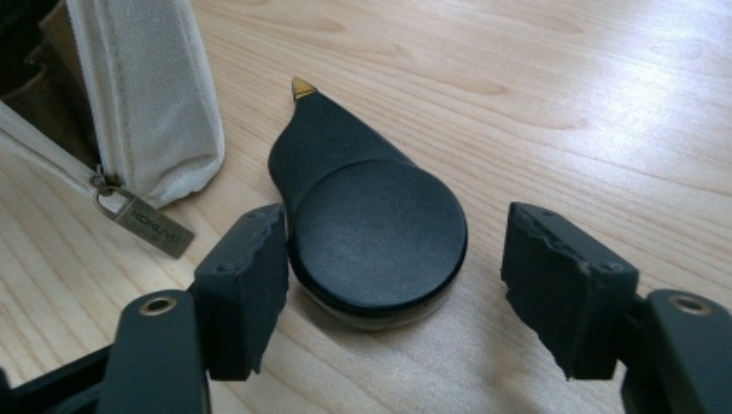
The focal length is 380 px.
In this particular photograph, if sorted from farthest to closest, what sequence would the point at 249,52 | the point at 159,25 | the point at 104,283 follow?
the point at 249,52, the point at 104,283, the point at 159,25

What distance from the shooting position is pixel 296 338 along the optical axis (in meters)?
0.10

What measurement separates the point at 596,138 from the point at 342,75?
0.339 feet

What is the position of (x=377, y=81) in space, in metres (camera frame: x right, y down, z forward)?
(0.005, -0.053, 0.159)

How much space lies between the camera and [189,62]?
3.82 inches

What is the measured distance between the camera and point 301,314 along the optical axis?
0.349ft

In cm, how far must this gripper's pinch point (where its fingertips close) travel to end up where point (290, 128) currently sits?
4.9

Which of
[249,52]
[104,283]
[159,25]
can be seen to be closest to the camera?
[159,25]

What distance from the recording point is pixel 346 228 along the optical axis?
0.295ft

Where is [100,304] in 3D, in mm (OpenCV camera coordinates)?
(-79, 29, 111)

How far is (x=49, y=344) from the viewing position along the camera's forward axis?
0.10 m

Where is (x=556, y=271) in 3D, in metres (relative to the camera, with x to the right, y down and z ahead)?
(0.037, 0.012, 0.071)

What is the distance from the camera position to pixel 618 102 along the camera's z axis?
0.479 ft

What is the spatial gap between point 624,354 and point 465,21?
16.4 cm

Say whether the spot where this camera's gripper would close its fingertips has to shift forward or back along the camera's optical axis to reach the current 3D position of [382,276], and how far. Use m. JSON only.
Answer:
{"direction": "back", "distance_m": 0.030}

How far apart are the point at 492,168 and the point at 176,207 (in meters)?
0.11

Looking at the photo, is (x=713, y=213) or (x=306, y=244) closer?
(x=306, y=244)

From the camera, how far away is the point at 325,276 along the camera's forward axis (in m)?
0.08

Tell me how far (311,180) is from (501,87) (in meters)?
0.10

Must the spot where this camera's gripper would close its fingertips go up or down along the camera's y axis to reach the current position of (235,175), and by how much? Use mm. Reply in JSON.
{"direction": "up", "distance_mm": 18}

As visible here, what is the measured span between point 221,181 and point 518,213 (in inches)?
3.89

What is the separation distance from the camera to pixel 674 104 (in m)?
0.14

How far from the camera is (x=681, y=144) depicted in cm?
13.4

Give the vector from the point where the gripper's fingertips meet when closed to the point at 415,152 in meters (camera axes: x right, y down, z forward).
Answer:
(0.009, -0.026, 0.025)

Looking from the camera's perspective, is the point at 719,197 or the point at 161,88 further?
the point at 719,197

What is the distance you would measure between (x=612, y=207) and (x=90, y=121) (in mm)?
155
